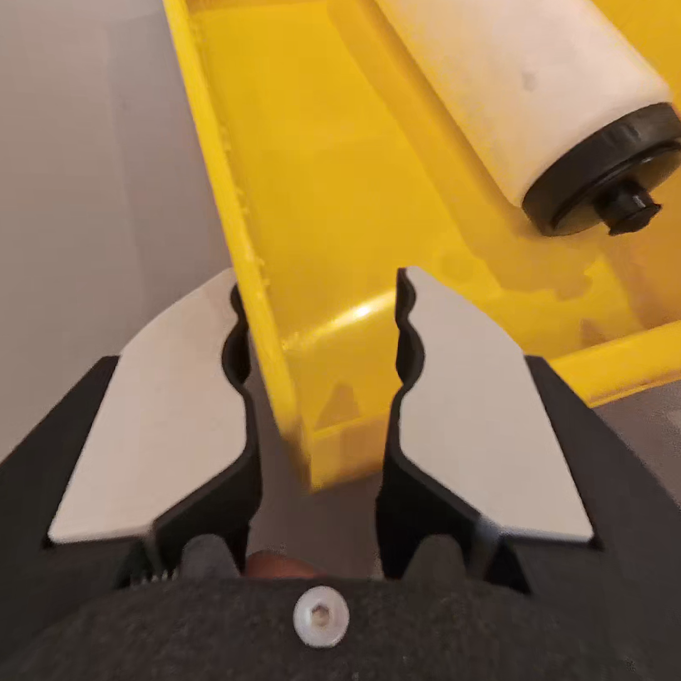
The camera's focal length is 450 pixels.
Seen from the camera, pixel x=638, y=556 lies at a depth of 6.2 cm.
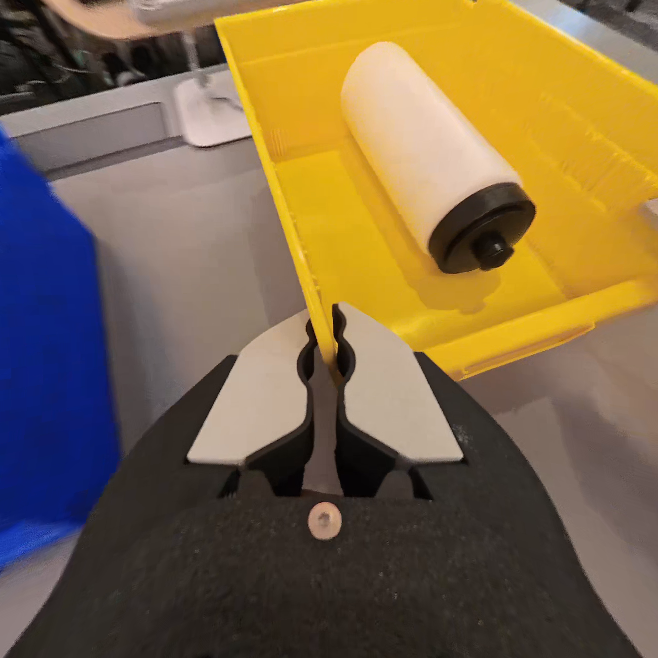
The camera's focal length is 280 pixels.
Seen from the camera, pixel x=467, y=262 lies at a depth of 19.6 cm.
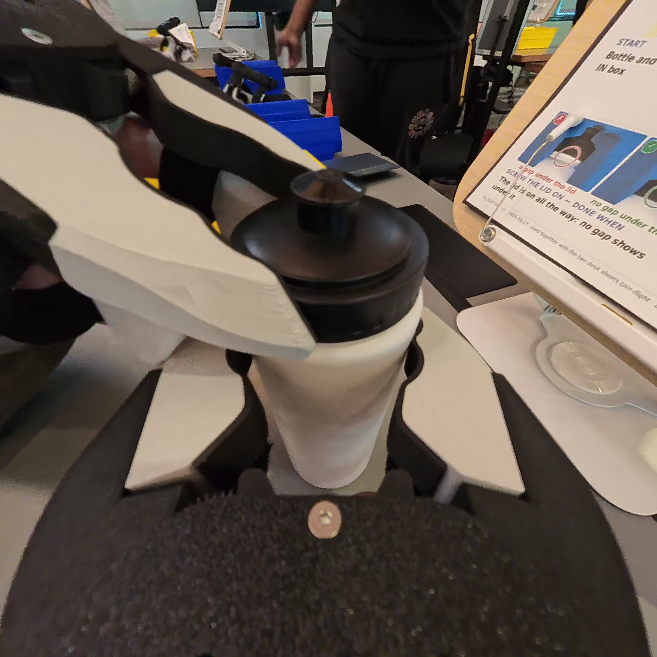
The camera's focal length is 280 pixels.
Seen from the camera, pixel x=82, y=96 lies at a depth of 8.6 cm.
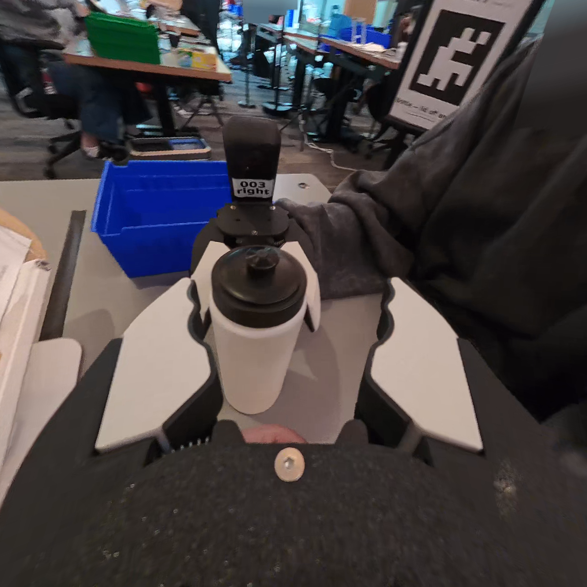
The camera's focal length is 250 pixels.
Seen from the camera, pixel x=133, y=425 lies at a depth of 5.9 cm.
